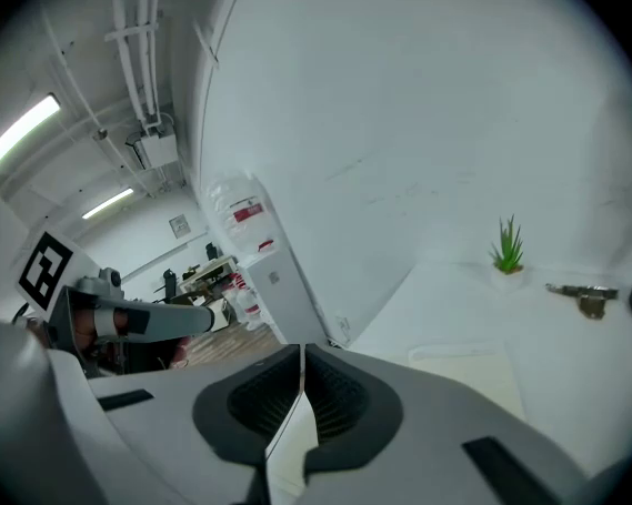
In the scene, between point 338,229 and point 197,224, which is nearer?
point 338,229

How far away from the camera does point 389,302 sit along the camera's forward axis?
13.20 inches

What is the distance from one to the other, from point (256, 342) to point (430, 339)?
65.59 inches

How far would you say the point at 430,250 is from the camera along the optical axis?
39.1 centimetres

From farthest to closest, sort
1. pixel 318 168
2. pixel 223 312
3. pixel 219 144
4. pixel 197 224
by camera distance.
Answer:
pixel 197 224
pixel 223 312
pixel 219 144
pixel 318 168

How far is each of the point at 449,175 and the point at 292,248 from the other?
787mm

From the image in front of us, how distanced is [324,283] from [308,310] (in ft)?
0.999

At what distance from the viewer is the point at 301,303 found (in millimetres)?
1014

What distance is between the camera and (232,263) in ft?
9.692

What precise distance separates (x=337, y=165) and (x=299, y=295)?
759 millimetres

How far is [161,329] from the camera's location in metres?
0.092

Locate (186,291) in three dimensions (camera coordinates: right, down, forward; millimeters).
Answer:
(-1990, 584, 2116)

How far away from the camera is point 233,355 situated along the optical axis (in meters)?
1.384

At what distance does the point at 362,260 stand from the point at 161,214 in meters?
5.281

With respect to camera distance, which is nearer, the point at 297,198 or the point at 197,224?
the point at 297,198

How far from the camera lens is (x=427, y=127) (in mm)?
272

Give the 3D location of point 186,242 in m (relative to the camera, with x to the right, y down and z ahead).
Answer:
(-3.564, -0.311, 3.877)

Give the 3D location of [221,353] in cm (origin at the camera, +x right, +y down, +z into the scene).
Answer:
(-99.9, 107.7, 145.3)

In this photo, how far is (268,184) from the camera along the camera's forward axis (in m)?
0.841

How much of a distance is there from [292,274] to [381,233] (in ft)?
2.031

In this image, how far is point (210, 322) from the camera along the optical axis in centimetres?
13.5

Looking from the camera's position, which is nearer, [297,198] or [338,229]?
[338,229]

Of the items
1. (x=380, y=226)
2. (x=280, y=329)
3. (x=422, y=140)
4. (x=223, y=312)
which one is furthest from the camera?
(x=223, y=312)
